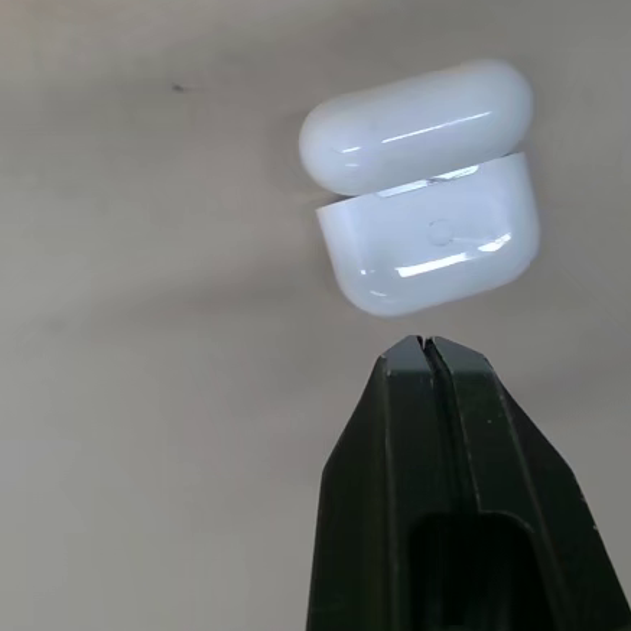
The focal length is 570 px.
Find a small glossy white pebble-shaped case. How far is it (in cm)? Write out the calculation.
Pixel: (436, 230)
Edges: (404, 79), (461, 296)
Apparent size = sqrt((461 - 404)^2 + (296 - 79)^2) = 224 px
Actual size ≈ 4.8 cm
Depth = focal length * actual size / apparent size = 570 * 4.8 / 224 = 12.2 cm
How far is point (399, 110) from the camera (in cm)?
11.4
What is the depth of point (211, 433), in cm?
14.6
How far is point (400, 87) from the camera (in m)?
0.12
